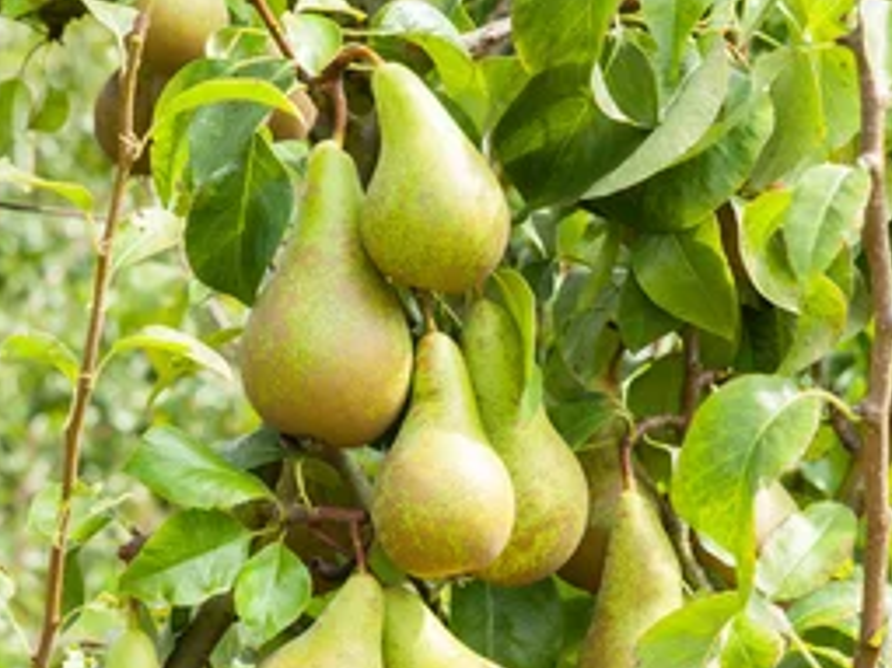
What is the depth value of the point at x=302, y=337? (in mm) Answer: 1432 mm
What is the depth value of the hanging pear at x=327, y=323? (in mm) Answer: 1435 mm
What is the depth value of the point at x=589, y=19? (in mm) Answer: 1437 mm
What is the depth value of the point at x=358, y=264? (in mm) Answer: 1449 mm
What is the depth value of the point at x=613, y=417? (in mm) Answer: 1547 mm
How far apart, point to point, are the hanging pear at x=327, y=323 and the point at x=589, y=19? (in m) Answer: 0.143 m
